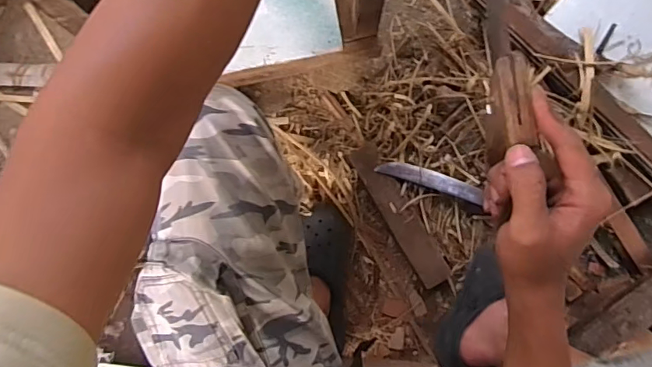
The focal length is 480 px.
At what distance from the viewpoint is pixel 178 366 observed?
0.473 m

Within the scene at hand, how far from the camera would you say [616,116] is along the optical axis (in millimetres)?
807

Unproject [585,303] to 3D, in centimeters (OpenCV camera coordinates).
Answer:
(44.2, 20.5, 81.8)

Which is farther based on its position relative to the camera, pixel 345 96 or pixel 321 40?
pixel 345 96

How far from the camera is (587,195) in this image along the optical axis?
1.025ft

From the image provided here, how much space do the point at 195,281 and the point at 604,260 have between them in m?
0.755

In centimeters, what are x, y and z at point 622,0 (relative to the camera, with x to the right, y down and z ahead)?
(50.0, -30.9, 81.0)

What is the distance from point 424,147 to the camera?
0.881 meters

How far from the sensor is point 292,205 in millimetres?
521

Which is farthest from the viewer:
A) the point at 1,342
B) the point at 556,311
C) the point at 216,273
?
the point at 216,273

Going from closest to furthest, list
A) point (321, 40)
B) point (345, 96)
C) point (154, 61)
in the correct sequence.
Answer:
point (154, 61)
point (321, 40)
point (345, 96)

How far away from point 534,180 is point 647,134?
64.0 centimetres

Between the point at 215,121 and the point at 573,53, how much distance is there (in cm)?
66.0

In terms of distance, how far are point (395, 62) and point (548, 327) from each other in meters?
0.674

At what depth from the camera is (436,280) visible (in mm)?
852

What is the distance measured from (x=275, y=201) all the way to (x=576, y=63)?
23.73 inches

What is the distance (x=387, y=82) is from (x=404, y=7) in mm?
151

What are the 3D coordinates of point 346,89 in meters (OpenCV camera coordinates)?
(0.040, -0.183, 0.928)

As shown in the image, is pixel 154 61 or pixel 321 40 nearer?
pixel 154 61

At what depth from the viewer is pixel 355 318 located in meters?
0.889

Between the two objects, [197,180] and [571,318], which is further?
[571,318]

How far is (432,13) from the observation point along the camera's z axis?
921mm

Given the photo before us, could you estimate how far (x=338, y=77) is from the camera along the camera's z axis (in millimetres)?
920
